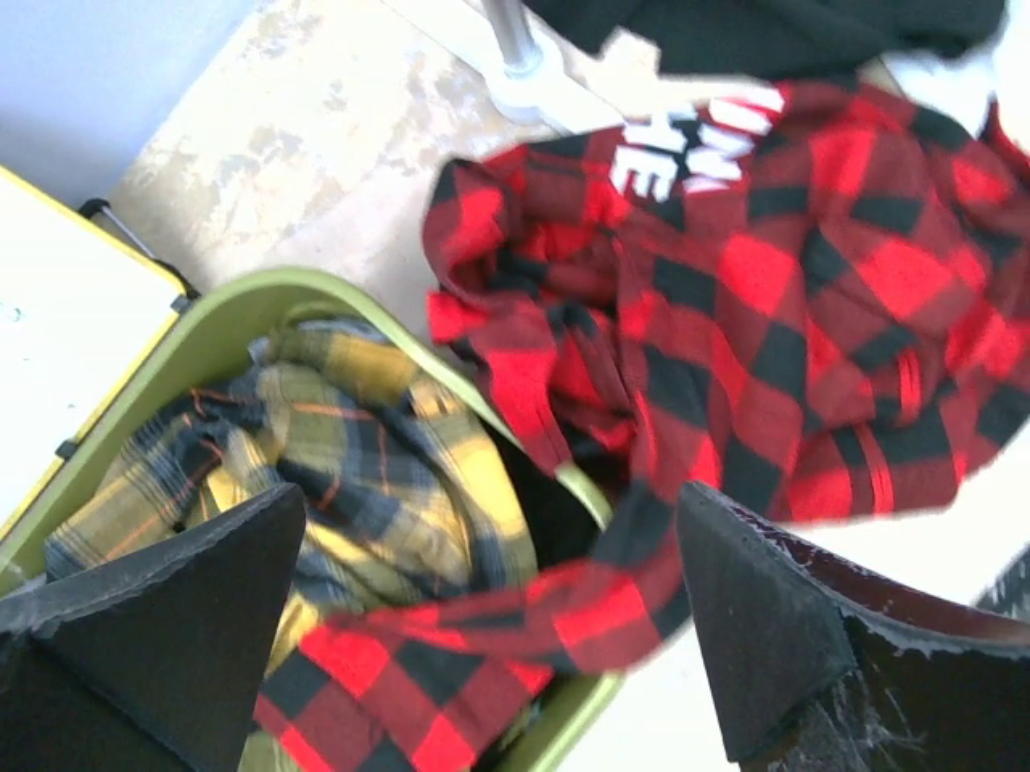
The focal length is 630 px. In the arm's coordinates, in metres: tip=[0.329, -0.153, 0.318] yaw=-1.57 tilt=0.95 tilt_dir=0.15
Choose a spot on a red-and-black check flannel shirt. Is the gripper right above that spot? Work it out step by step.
Red-and-black check flannel shirt: at (795, 336)
Going straight down, the gripper lands at: (560, 479)
Gap right in the image ~ 0.117 m
Gap up in the image ~ 0.075 m
Image right, in the arm's axes = (cos(yaw), sin(yaw)) = (cos(-1.57), sin(-1.57)) = (0.001, -1.000)
Image up, in the arm's axes = (-sin(yaw), cos(yaw)) = (1.000, 0.001)
Move = gap right * image right + gap up * image up = 0.117 * (0.001, -1.000) + 0.075 * (1.000, 0.001) = (0.075, -0.117) m
Target = tip + move = (0.329, -0.153) + (0.075, -0.117) = (0.404, -0.270) m
Length of the move = sqrt(0.075**2 + (-0.117)**2) = 0.139 m
Lined up (within 0.02 m)? 0.139 >= 0.02, so no
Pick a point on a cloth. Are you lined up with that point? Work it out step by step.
Cloth: at (763, 39)
Going straight down, the gripper lands at: (560, 479)
Gap right in the image ~ 0.119 m
Gap up in the image ~ 0.291 m
Image right, in the arm's axes = (cos(yaw), sin(yaw)) = (cos(-1.57), sin(-1.57)) = (0.001, -1.000)
Image up, in the arm's axes = (-sin(yaw), cos(yaw)) = (1.000, 0.001)
Move = gap right * image right + gap up * image up = 0.119 * (0.001, -1.000) + 0.291 * (1.000, 0.001) = (0.291, -0.119) m
Target = tip + move = (0.329, -0.153) + (0.291, -0.119) = (0.620, -0.272) m
Length of the move = sqrt(0.291**2 + (-0.119)**2) = 0.314 m
Lined up (within 0.02 m)? 0.314 >= 0.02, so no
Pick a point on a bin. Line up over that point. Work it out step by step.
Bin: at (201, 349)
Going straight down, the gripper lands at: (560, 479)
Gap right in the image ~ -0.195 m
Gap up in the image ~ 0.066 m
Image right, in the arm's axes = (cos(yaw), sin(yaw)) = (cos(-1.57), sin(-1.57)) = (0.001, -1.000)
Image up, in the arm's axes = (-sin(yaw), cos(yaw)) = (1.000, 0.001)
Move = gap right * image right + gap up * image up = -0.195 * (0.001, -1.000) + 0.066 * (1.000, 0.001) = (0.066, 0.195) m
Target = tip + move = (0.329, -0.153) + (0.066, 0.195) = (0.395, 0.042) m
Length of the move = sqrt(0.066**2 + 0.195**2) = 0.206 m
Lined up to begin with (within 0.02 m)? 0.206 >= 0.02, so no
